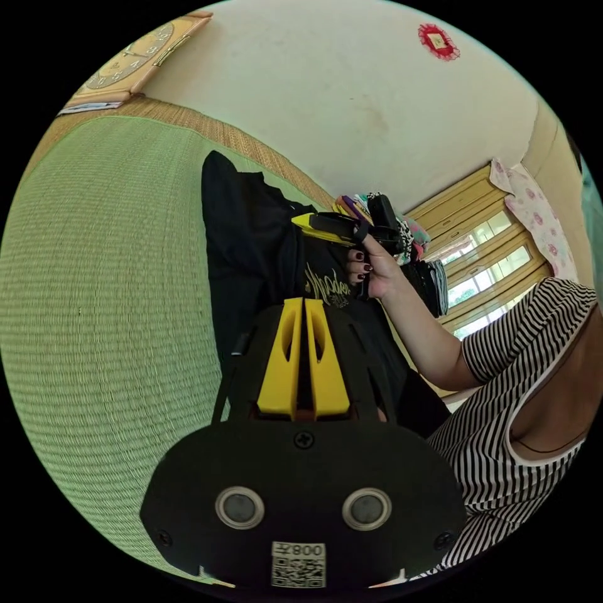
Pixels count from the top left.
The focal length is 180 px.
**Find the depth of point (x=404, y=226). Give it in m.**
Point (x=404, y=226) sits about 0.685 meters away.

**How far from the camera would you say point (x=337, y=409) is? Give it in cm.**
About 6.1 centimeters.

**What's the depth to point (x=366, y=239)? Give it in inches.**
10.2 inches, roughly.

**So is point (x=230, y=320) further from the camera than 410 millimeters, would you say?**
no

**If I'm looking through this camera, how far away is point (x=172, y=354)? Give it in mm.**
I'd say 121 millimeters.

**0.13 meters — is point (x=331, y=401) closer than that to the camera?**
yes

